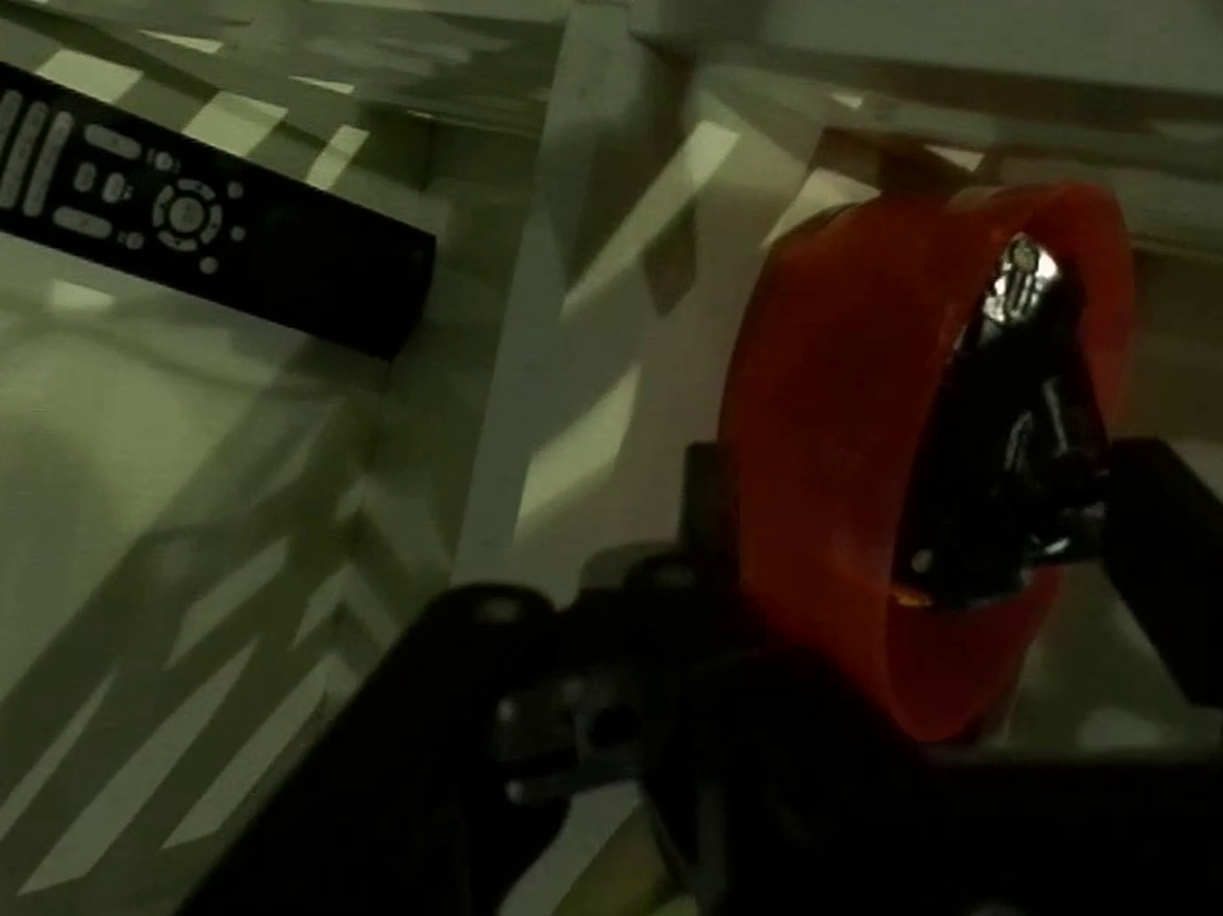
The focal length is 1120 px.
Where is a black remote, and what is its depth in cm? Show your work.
Pixel: (120, 196)
Edge pixels: (92, 263), (146, 119)
Span in the image = √((146 - 92)² + (263 - 119)²) = 154 px
Actual span ≈ 5.4 cm
Distance = focal length · actual span / span in the image = 1120 · 5.4 / 154 = 39.3 cm
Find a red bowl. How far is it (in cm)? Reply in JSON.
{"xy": [825, 411], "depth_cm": 20.3}
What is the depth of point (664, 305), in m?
0.197
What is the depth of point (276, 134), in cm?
46.5
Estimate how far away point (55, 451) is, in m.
0.426
